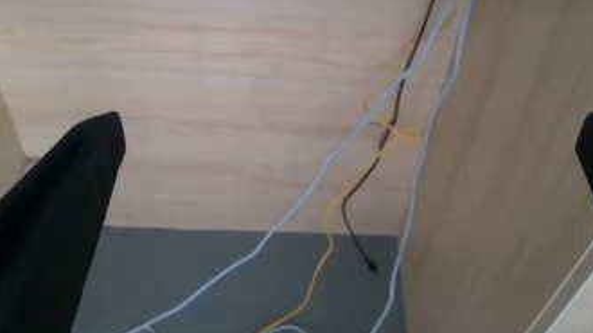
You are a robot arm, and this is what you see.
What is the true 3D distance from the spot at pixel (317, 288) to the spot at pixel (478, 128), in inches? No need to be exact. Close to 21 in.
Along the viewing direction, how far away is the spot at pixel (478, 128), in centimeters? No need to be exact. Estimated at 80 cm.
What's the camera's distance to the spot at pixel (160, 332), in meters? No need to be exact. Roughly 1.13 m from the viewpoint.
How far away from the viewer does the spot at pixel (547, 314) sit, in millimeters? That's 590 mm.
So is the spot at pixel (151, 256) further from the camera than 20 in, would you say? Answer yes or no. yes
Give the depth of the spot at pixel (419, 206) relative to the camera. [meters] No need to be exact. 1.08 m.
